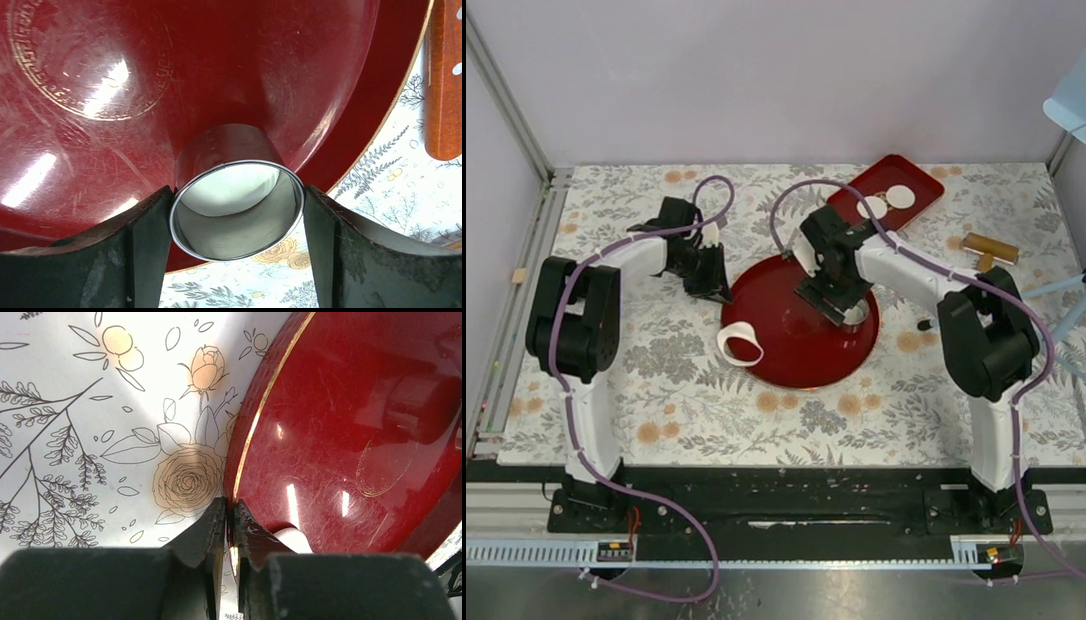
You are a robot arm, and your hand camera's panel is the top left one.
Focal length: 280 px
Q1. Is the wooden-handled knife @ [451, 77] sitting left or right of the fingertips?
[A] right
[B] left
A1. A

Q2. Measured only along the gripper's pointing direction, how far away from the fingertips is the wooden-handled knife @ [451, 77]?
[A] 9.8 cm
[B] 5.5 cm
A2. B

